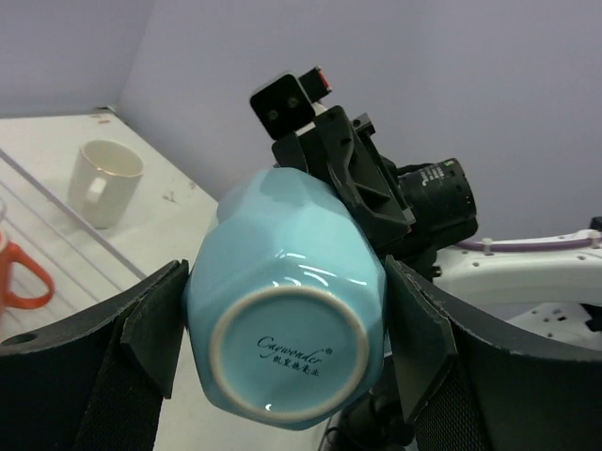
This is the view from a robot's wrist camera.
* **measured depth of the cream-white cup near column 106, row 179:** 46.9 cm
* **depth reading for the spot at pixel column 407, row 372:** 12.3 cm
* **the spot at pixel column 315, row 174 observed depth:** 25.3 cm
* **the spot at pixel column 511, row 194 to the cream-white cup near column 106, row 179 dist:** 63.2 cm
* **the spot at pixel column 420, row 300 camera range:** 10.7 cm
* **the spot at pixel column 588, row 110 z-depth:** 55.5 cm
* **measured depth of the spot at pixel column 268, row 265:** 10.6 cm
